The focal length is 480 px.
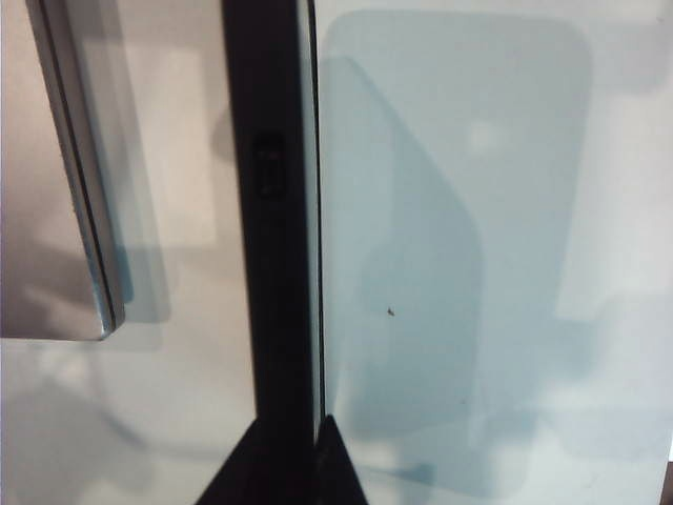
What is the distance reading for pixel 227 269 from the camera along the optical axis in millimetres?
173

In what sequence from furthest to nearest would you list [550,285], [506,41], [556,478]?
[556,478] > [550,285] > [506,41]

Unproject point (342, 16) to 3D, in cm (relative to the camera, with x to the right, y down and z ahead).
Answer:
(0.0, -6.9, 14.1)

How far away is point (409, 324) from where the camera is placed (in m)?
0.170

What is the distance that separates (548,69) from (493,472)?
14.4cm

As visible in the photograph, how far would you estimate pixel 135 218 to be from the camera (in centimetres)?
17.2

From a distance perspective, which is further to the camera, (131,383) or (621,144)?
(131,383)

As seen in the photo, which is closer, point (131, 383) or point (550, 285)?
point (550, 285)

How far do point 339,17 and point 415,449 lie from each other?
155mm

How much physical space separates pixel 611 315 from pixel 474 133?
0.247 ft

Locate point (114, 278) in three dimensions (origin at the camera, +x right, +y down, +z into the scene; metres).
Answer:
(-0.083, 0.010, 0.174)

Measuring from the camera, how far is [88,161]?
16.0cm

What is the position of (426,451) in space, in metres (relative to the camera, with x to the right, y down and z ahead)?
(0.032, 0.077, 0.185)

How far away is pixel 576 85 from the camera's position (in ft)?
0.452

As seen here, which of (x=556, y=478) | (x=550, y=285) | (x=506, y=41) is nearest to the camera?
(x=506, y=41)

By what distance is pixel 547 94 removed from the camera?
0.458 feet

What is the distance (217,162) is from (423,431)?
0.125m

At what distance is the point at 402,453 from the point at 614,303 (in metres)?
0.095

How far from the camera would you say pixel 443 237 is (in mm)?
158

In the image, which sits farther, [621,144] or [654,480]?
[654,480]

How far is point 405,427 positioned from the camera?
0.183m

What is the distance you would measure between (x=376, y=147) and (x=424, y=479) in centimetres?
13.0

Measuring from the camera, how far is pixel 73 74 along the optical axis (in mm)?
153
